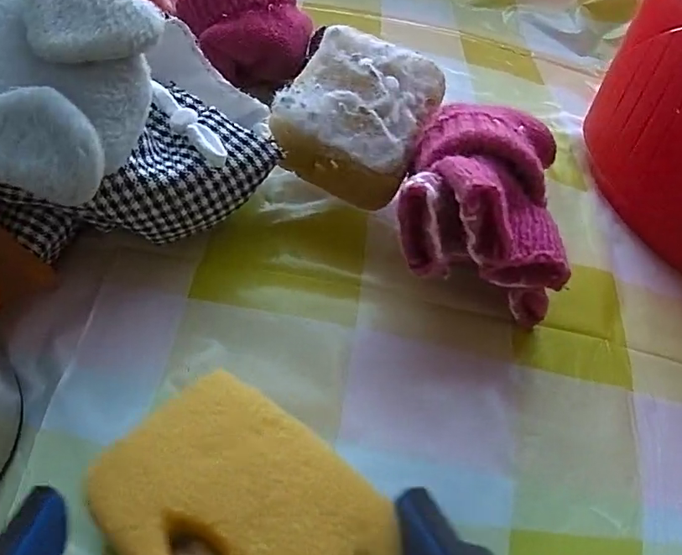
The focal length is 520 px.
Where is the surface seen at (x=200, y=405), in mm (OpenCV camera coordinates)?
(-32, 30, 115)

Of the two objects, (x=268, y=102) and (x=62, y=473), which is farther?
(x=268, y=102)

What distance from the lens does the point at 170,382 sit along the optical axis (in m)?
0.148

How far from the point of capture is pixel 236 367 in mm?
155

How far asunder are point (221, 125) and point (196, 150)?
0.57 inches

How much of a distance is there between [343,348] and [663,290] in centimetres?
16.4

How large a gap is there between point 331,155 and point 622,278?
140 millimetres

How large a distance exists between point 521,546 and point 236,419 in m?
0.097

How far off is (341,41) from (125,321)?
0.129m

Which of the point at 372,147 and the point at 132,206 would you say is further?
the point at 372,147

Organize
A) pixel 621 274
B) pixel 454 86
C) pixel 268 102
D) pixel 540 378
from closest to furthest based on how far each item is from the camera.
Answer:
pixel 540 378 → pixel 621 274 → pixel 268 102 → pixel 454 86

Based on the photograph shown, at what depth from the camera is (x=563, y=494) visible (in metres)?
0.148

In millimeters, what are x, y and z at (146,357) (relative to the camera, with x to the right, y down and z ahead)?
(-60, 24, 151)

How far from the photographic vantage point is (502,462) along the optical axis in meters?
0.152

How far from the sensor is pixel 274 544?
9.8cm

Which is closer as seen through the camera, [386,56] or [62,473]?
[62,473]

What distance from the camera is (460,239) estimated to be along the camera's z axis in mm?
151

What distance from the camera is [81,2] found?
4.11 inches

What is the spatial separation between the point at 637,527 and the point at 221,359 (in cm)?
15.7

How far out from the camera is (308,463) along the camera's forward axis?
111 mm

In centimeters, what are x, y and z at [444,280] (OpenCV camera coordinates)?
(3.8, 0.0, 18.8)

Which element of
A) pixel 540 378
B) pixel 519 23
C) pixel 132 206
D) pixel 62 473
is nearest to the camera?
pixel 62 473

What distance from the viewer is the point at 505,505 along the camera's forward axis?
0.143 metres
